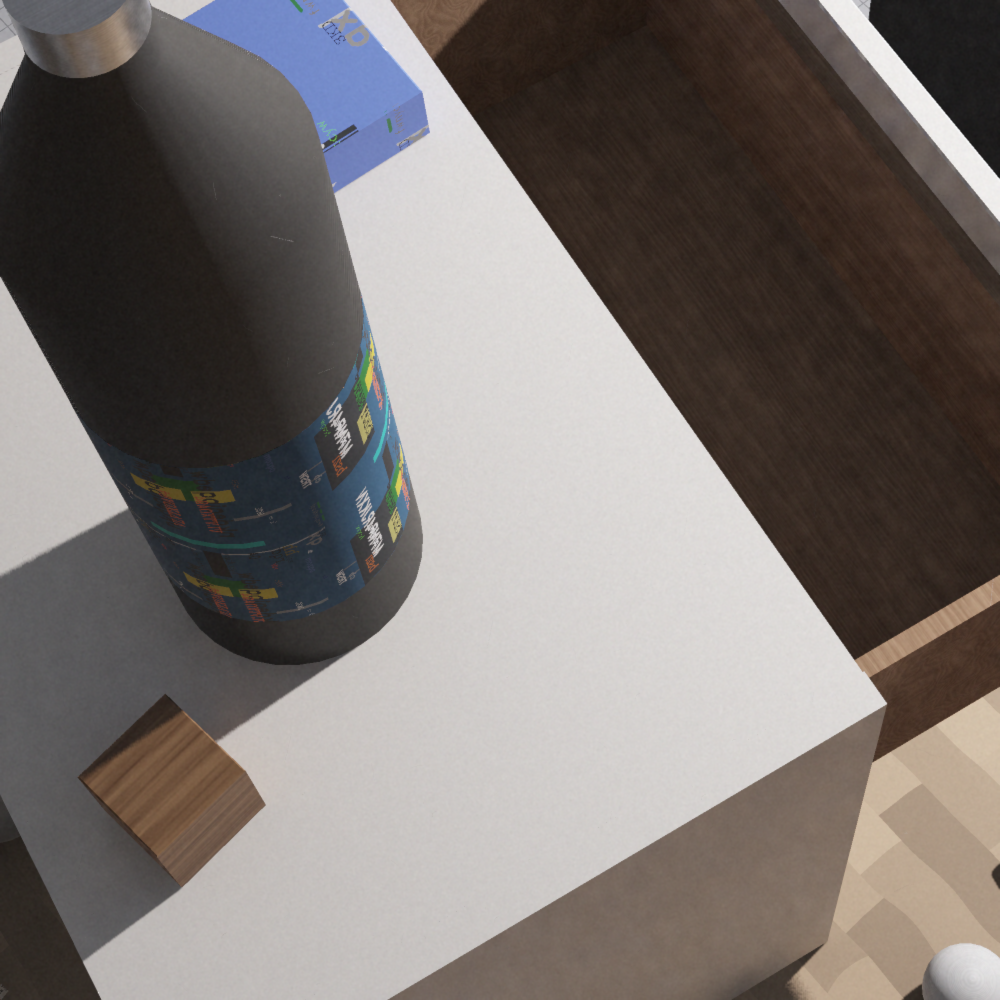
Estimate, in the real 3D scene, the distance from the spot at (634, 986) to the bottle located at (207, 322).
A. 13.4 centimeters
B. 7.4 centimeters
C. 43.3 centimeters
D. 24.1 centimeters
C. 43.3 centimeters
How long would a straight line from the spot at (449, 18) to the cube located at (173, 789) be?
A. 14.1 centimeters
B. 40.4 centimeters
C. 23.8 centimeters
D. 68.4 centimeters
B. 40.4 centimeters
Give me the direct distance from the spot at (720, 986) to the spot at (316, 250).
A. 74.5 centimeters
B. 52.3 centimeters
B. 52.3 centimeters
What is the distance between the camera and the cube located at (173, 789)?
A. 68.6 centimeters
B. 33.7 centimeters
A. 68.6 centimeters
Which of the bottle located at (207, 322) and the spot at (634, 986) is the camera farther from?
A. the bottle located at (207, 322)
B. the spot at (634, 986)
B. the spot at (634, 986)
camera to the spot at (316, 250) longer than camera to the spot at (437, 209)?
A. Yes
B. No
B. No
How far into the scene is the spot at (449, 18), counting from the camera?
A. 94.6 centimeters
B. 22.6 centimeters
C. 46.2 centimeters
A. 94.6 centimeters
